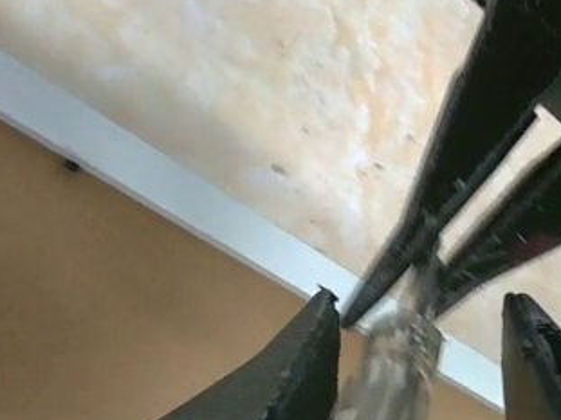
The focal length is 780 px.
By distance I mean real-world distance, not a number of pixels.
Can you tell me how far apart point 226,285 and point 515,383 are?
0.157 m

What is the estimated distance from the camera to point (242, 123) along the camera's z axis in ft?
1.063

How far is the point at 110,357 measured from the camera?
0.804 feet

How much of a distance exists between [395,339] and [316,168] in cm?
21.0

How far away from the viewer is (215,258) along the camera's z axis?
0.898 feet

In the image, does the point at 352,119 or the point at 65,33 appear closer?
the point at 65,33

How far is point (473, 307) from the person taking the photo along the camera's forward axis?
0.369 m

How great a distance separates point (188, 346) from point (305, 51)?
6.13 inches

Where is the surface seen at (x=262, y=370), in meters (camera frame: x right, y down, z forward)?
(-0.002, 0.022, 0.108)

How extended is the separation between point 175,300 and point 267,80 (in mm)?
118

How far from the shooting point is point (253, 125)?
1.074ft

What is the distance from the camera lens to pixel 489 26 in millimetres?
138

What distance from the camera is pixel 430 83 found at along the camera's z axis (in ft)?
1.312

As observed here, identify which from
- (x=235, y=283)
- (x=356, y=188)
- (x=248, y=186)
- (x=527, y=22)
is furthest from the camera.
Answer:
(x=356, y=188)

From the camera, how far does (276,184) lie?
0.325 m

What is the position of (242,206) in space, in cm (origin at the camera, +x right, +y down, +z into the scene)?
(-1.2, -0.1, 28.2)

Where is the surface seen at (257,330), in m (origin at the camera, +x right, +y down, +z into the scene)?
(-0.007, 0.042, 0.275)

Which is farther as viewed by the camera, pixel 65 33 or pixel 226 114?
pixel 226 114

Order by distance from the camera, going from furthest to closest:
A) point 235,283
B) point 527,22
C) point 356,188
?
point 356,188, point 235,283, point 527,22

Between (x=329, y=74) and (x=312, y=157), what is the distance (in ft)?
0.149

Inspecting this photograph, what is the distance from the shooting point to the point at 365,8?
389 mm

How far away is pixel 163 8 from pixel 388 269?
181 millimetres
